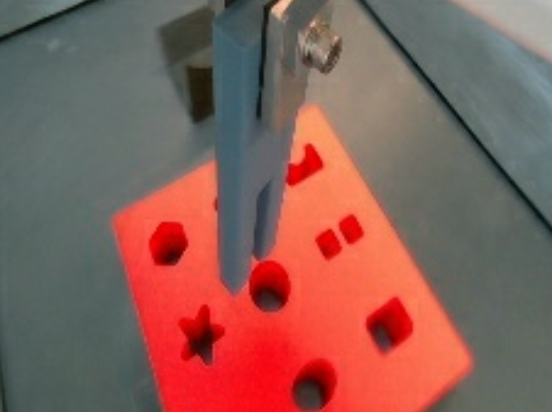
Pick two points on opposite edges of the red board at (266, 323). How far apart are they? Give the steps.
Real size ≈ 22.7 cm
Edges: (159, 384), (404, 247)
Size in pixels = √((404 - 159)² + (384 - 247)²) = 281 px
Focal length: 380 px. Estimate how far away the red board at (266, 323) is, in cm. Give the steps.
Depth = focal length × real size / size in pixels = 380 × 22.7 / 281 = 30.7 cm
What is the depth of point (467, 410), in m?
0.330
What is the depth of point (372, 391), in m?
0.292
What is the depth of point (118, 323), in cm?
36.6
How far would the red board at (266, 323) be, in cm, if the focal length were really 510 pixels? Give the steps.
Depth = focal length × real size / size in pixels = 510 × 22.7 / 281 = 41.2 cm
